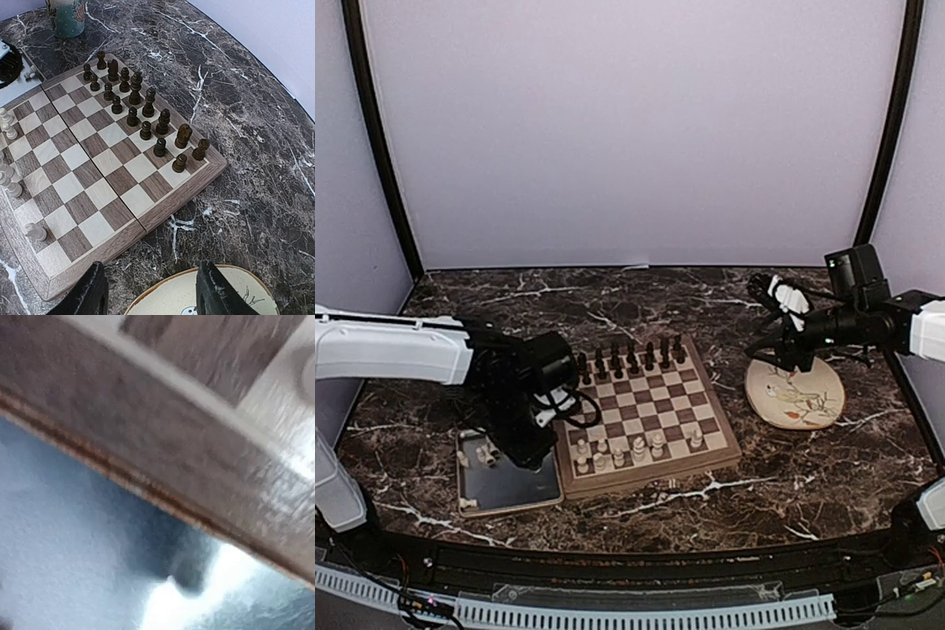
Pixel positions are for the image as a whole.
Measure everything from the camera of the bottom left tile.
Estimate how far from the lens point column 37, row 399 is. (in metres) It's roughly 0.078m from the lens.
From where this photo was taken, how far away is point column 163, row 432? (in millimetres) About 79mm.
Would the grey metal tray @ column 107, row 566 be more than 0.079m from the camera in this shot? Yep.
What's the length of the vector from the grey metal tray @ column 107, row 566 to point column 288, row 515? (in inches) It's about 2.4in.
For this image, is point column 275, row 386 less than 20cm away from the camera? Yep.
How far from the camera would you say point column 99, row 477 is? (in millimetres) Maybe 108mm.
